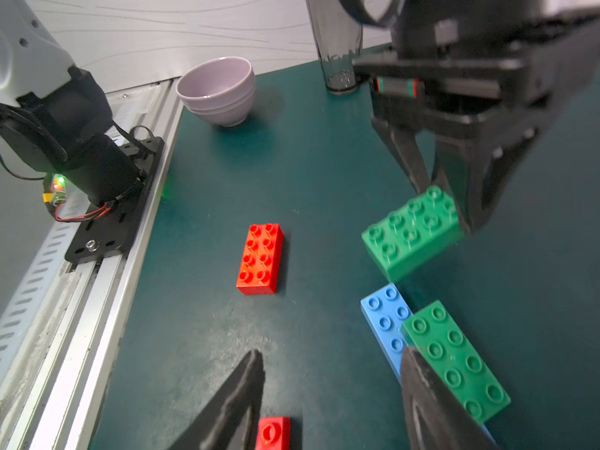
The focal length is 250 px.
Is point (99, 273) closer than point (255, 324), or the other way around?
point (255, 324)

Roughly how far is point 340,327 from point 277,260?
0.285 ft

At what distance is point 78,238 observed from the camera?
1.080 ft

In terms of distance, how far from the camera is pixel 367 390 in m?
0.192

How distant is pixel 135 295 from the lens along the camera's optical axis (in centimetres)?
27.9

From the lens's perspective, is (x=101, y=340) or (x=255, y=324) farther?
(x=101, y=340)

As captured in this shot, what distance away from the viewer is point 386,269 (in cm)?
15.6

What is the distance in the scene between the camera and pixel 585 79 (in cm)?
8.7

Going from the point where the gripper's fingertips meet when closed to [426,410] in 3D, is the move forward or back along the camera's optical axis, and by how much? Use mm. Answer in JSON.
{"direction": "back", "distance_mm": 30}

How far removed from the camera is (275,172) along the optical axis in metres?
0.351

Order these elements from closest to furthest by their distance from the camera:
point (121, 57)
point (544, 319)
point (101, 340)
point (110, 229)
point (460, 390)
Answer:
point (460, 390) → point (544, 319) → point (101, 340) → point (110, 229) → point (121, 57)

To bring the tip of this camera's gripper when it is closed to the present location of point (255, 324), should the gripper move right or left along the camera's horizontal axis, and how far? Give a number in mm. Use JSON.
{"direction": "left", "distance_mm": 49}

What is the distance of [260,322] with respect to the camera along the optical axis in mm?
237

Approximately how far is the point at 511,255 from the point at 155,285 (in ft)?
1.189

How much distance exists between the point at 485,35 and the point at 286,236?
228 mm

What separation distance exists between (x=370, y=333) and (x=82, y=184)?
0.362 m

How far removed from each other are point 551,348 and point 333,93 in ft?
1.385

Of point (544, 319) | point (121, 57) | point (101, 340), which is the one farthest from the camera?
point (121, 57)

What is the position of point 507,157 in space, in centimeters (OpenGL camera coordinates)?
(10.4, 3.1, -11.7)

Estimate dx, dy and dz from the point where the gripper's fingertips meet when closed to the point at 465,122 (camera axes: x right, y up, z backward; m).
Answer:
(0.063, 0.092, -0.009)

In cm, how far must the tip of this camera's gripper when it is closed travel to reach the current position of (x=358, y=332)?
13.3

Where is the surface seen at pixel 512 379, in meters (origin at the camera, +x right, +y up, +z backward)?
(0.160, -0.108, -0.176)

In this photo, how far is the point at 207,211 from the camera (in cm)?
33.1

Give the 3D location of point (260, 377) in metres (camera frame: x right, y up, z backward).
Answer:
(-0.015, -0.054, -0.099)

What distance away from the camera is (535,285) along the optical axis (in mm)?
209

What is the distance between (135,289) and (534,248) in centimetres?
41.0

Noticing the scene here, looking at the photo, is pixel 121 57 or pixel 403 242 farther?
pixel 121 57
